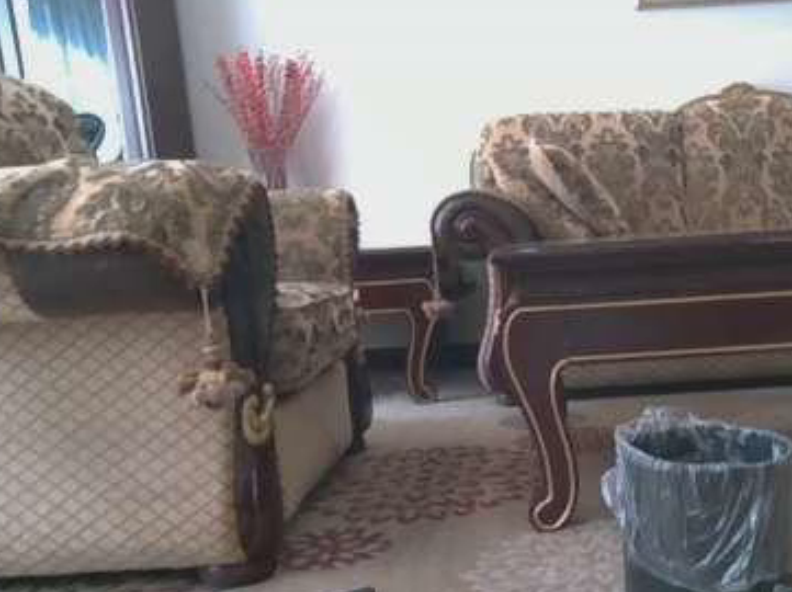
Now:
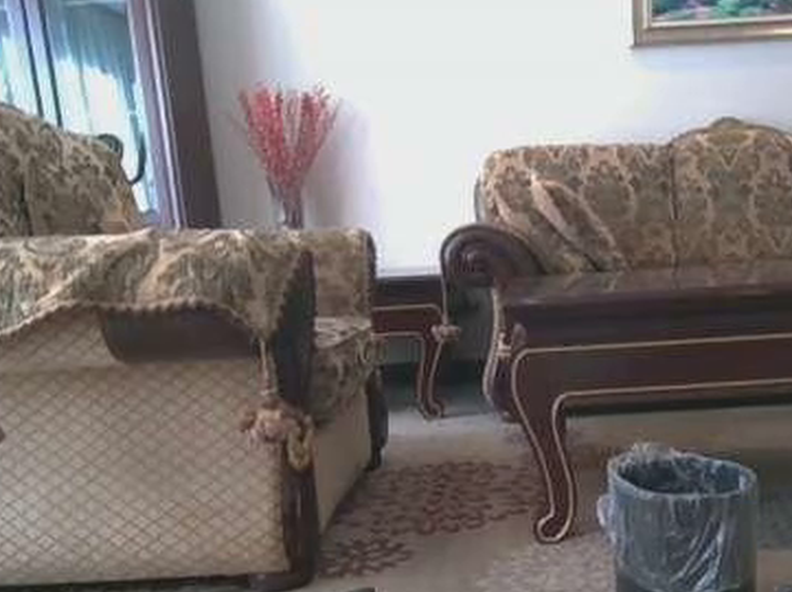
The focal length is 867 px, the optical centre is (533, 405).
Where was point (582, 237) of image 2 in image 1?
[584, 206]
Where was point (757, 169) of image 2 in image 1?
[772, 136]
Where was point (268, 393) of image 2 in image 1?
[212, 351]
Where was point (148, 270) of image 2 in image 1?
[64, 202]
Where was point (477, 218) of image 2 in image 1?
[471, 186]
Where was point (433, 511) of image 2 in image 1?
[417, 498]
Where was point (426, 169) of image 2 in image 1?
[419, 141]
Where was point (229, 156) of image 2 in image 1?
[209, 128]
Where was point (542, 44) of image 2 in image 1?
[542, 6]
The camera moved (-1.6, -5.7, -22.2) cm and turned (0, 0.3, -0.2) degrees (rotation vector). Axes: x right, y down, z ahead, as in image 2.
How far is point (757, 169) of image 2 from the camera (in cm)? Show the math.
Same point in image 1: (772, 136)
Lens distortion: small
Without the rotation = (772, 136) rotated by (0, -0.3, 0.2) degrees = (768, 137)
Parallax in y = 137 − 169 = -32 px
Pixels from centre = 137 − 405 = -268 px
Depth = (focal length × move down − pixels from centre × move ahead) / parallax = (867 × (-5.7) − (-268) × (-22.2)) / (-32) = (-4941.9 − 5949.6) / (-32) = -10891.5 / (-32) = 340.4 cm
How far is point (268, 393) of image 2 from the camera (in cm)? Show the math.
Same point in image 1: (212, 351)
Lens distortion: small
Without the rotation = (212, 351) rotated by (0, -0.3, 0.2) degrees = (207, 350)
Parallax in x = 207 − 268 = -61 px
Pixels from centre = 207 − 533 = -326 px
Depth = (focal length × move right − pixels from centre × move ahead) / parallax = (867 × (-1.6) − (-326) × (-22.2)) / (-61) = (-1387.2 − 7237.2) / (-61) = -8624.4 / (-61) = 141.4 cm
